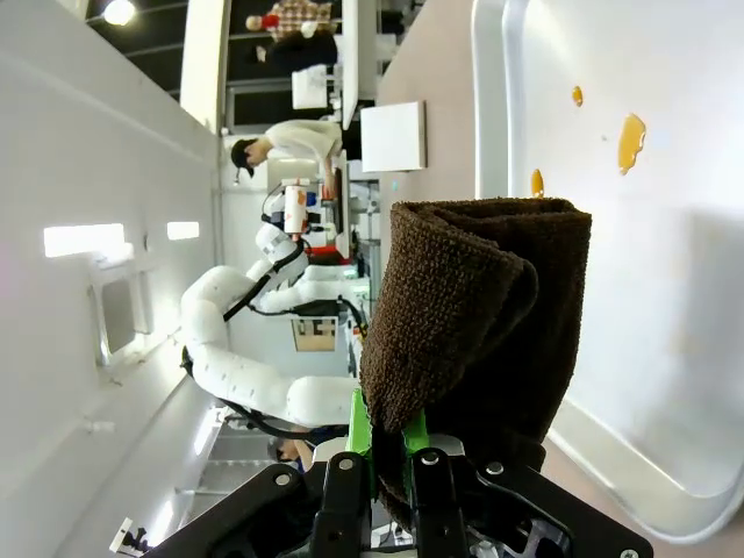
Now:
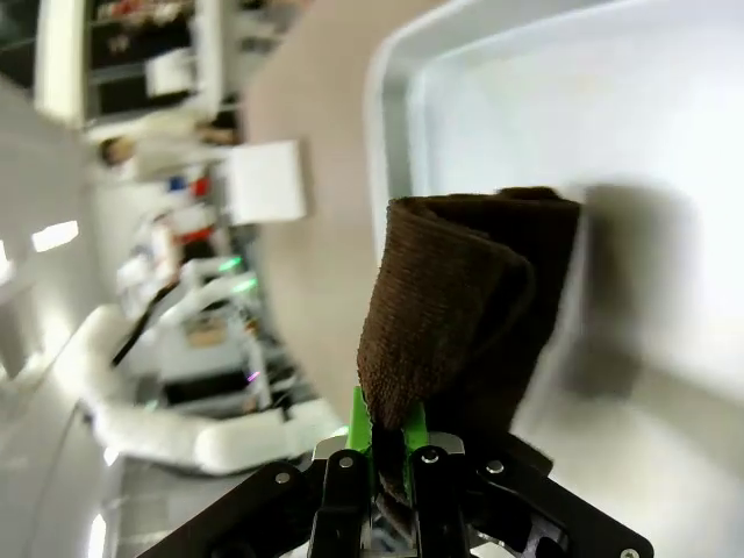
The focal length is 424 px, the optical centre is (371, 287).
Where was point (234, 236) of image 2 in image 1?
[355, 246]
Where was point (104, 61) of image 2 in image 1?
[240, 74]
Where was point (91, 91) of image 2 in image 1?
[228, 100]
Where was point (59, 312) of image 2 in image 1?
[175, 298]
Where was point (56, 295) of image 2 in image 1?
[174, 283]
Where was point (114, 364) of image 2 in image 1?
[224, 319]
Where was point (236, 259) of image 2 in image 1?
[353, 269]
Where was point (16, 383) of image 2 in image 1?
[118, 356]
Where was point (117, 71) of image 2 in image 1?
[254, 84]
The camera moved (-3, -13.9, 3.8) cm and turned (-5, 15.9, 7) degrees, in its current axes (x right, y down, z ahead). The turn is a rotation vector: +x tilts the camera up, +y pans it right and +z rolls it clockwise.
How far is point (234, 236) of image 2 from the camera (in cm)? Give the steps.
Match in image 1: (355, 246)
Lens distortion: small
With the camera's turn undone = (355, 246) rotated by (5, -15.9, -7) degrees = (224, 215)
Disparity in y = 215 − 236 = -21 px
Pixels from centre = 215 − 287 = -72 px
Depth = (focal length × move down − pixels from centre × move ahead) / disparity = (424 × (-13.9) − (-72) × 3.8) / (-21) = (-5893.6 − (-273.6)) / (-21) = -5620 / (-21) = 267.6 cm
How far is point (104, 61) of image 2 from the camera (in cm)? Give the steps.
Match in image 1: (240, 74)
Lens distortion: too large to triangulate
Depth ≈ 428.2 cm
